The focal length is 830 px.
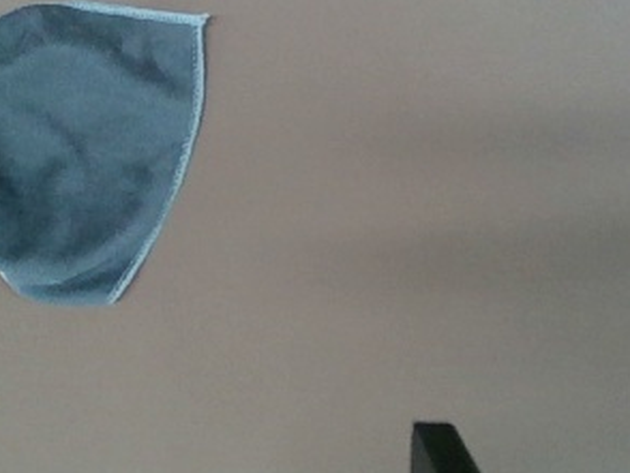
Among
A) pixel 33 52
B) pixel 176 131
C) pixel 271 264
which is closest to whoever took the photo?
pixel 33 52

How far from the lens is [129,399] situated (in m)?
0.58

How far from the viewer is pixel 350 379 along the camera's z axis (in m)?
0.59

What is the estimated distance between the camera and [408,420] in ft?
1.99

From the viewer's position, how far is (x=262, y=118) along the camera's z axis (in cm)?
53.0

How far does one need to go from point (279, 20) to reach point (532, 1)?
160 mm

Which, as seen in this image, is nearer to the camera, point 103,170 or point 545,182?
point 103,170

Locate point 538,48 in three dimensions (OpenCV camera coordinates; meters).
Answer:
(0.142, -0.121, 0.535)

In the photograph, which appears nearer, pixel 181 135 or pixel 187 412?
pixel 181 135

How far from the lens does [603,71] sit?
1.782 feet

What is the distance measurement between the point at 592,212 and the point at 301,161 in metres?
0.20

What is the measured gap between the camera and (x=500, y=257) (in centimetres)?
57.7

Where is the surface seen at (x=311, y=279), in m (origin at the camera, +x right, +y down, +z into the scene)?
(-0.003, 0.028, 0.567)

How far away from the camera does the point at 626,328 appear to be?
1.973 ft

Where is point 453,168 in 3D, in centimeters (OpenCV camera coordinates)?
(8.9, -4.6, 55.3)

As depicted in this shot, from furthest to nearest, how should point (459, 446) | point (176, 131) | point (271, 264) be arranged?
point (271, 264) > point (176, 131) > point (459, 446)

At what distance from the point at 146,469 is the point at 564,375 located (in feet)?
0.98

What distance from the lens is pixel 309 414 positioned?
596 millimetres

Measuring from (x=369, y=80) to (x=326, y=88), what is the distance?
0.091ft

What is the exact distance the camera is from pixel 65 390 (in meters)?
0.57

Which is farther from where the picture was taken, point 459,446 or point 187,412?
point 187,412

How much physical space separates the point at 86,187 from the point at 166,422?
0.18 m

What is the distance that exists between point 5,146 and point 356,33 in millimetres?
234
